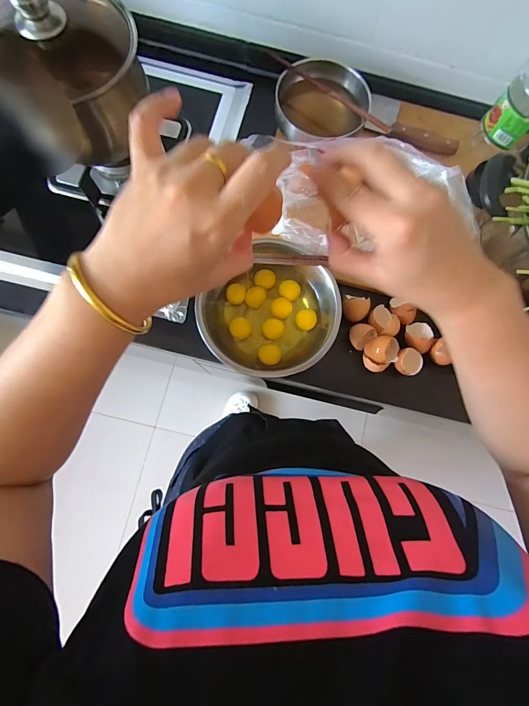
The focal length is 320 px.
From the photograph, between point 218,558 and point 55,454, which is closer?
point 218,558

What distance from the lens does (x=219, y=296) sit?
514mm

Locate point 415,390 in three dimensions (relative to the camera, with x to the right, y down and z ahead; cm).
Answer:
(25.0, 6.1, 52.3)

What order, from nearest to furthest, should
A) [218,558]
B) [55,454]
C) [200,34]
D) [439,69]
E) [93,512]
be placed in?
[218,558] → [55,454] → [439,69] → [200,34] → [93,512]

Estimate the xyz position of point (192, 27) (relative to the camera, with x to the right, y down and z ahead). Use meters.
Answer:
(-0.133, -0.604, 0.594)

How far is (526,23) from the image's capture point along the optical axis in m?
0.505

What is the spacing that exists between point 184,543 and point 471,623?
15.3 cm

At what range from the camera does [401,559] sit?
18.0 centimetres

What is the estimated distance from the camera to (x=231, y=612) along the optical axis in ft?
0.523

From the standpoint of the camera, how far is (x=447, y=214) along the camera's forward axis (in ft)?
0.584

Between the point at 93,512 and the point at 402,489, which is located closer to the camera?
the point at 402,489

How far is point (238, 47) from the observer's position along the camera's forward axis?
61.3 centimetres

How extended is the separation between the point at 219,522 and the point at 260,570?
0.122 ft

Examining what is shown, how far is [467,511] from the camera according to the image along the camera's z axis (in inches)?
8.12

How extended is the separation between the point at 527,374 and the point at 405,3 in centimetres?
62.9

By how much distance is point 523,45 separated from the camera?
1.717 feet

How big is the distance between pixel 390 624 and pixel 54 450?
24.8cm

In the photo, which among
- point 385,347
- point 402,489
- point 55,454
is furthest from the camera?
point 385,347

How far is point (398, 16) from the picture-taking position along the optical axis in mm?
510

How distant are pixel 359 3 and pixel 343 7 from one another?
2.7 cm

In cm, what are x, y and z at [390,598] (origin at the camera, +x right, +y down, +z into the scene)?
(6.5, 12.7, 16.5)

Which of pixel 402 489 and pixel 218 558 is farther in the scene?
pixel 402 489

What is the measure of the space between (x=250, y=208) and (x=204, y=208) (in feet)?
0.081
